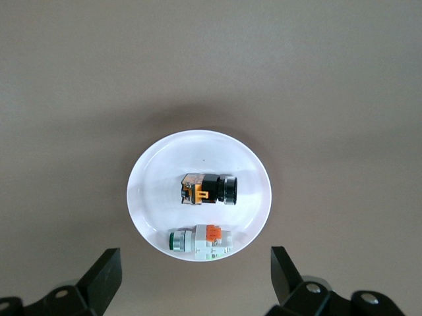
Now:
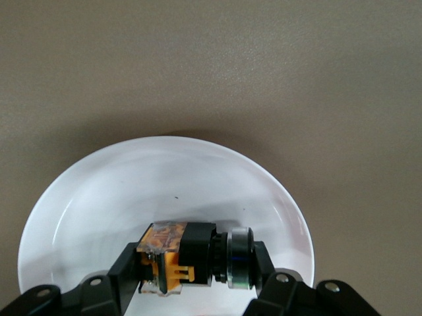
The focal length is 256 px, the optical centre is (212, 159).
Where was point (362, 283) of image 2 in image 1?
[299, 211]
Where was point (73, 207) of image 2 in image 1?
[152, 162]
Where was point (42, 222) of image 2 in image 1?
[138, 169]
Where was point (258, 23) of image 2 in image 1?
[247, 75]
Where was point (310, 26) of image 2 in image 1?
[273, 77]
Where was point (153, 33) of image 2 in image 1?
[196, 79]
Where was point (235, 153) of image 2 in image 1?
[232, 139]
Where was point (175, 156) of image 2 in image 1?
[203, 139]
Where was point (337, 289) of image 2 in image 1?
on the gripper
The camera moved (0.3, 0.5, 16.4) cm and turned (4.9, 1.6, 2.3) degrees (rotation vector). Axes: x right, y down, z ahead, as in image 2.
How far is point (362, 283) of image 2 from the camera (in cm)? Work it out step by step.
In image 1: (299, 211)
Lens distortion: small
Corrected for the turn = (299, 211) rotated by (-4.9, -1.6, -2.3) degrees = (295, 230)
Shift in x = 295 - 362 = -67 px
Pixels from centre = 295 - 212 = 83 px
Depth = (focal length · move right - pixels from centre · move ahead) / shift = (256 · 0.3 - 83 · 16.4) / (-67) = (76.8 - 1361.2) / (-67) = -1284.4 / (-67) = 19.2 cm
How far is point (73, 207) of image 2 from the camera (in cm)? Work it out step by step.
In image 1: (152, 162)
Lens distortion: small
Corrected for the turn = (152, 162) rotated by (-4.9, -1.6, -2.3) degrees = (145, 187)
Shift in x = 145 - 73 = 72 px
Pixels from centre = 145 - 212 = -67 px
Depth = (focal length · move right - pixels from centre · move ahead) / shift = (256 · 0.3 - (-67) · 16.4) / 72 = (76.8 - (-1098.8)) / 72 = 1175.6 / 72 = 16.3 cm
